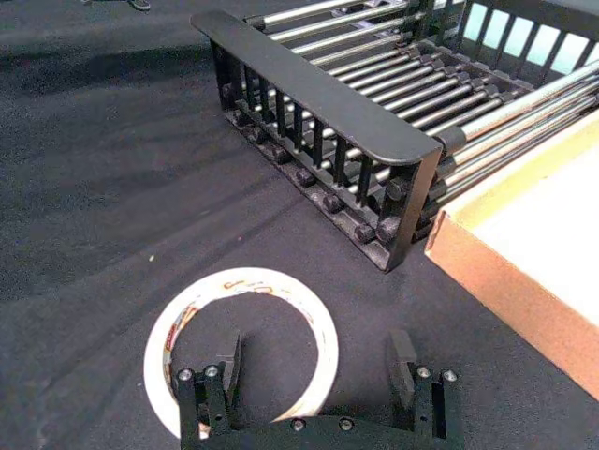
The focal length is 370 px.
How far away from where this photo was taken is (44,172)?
0.288 m

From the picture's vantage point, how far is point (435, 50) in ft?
1.284

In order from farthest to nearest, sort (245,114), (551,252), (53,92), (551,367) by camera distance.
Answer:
(53,92), (245,114), (551,252), (551,367)

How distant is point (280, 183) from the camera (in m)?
0.277

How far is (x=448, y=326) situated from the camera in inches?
7.73

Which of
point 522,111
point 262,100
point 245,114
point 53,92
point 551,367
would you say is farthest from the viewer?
point 53,92

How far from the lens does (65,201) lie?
0.265 m

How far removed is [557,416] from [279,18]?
0.318m

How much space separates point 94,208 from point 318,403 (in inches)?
8.05

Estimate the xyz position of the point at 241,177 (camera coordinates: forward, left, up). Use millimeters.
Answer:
(281, 46, 40)

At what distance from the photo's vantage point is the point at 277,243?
0.777 feet

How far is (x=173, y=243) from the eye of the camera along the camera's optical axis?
9.34 inches

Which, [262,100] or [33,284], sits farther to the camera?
[262,100]

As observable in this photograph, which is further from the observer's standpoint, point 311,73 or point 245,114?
point 245,114

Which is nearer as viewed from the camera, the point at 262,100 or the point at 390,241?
the point at 390,241

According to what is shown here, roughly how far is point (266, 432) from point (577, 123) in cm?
27.8

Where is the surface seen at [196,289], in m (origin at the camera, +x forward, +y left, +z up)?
(0.203, 0.058, -0.032)

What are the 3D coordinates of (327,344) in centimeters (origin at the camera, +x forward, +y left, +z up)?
(17.8, -1.2, -5.5)

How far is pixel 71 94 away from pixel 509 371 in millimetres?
441

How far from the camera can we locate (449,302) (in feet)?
0.676

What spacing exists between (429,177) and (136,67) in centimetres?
38.3

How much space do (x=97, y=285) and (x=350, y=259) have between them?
0.496 feet

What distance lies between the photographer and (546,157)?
24.2 cm
